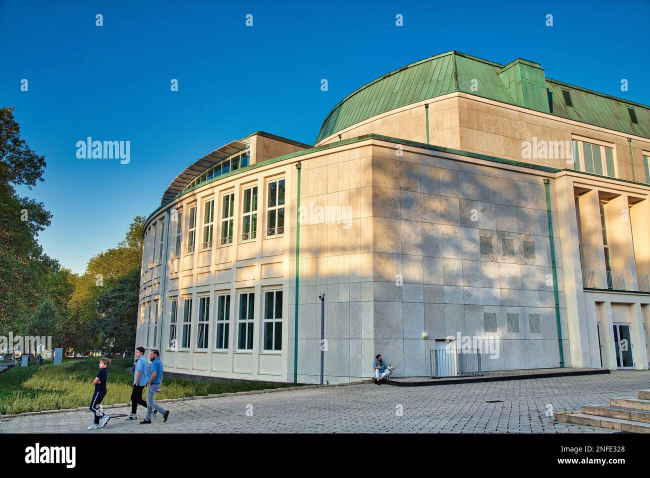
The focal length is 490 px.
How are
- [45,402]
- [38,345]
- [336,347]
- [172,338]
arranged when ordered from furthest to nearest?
[38,345] → [172,338] → [336,347] → [45,402]

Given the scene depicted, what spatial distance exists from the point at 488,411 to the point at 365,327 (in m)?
8.47

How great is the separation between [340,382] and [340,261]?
4.89 metres

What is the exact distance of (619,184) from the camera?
26328 mm

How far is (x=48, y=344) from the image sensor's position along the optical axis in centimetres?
7525

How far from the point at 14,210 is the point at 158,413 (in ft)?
74.1

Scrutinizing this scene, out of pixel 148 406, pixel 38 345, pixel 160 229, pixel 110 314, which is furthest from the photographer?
pixel 38 345

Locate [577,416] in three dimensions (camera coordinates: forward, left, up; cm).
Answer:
(934, -477, -336)

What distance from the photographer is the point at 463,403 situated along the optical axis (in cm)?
1294

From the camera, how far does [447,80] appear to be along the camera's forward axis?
28016 millimetres

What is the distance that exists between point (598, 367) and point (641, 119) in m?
19.6

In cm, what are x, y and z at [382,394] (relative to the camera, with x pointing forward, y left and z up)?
(1562, -181, -491)

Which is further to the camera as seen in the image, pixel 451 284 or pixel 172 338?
pixel 172 338

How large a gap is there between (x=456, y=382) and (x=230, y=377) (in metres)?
10.8

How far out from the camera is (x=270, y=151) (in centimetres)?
2847

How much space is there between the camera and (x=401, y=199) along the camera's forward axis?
21047 millimetres

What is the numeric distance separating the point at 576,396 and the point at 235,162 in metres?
22.0

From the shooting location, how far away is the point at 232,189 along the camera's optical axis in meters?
26.1

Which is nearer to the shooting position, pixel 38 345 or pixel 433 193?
pixel 433 193

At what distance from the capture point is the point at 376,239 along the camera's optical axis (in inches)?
794

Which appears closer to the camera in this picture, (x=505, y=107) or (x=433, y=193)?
(x=433, y=193)

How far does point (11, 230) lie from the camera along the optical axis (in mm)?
30250

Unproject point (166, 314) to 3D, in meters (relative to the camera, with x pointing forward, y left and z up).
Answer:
(29.28, 9.39, -4.49)
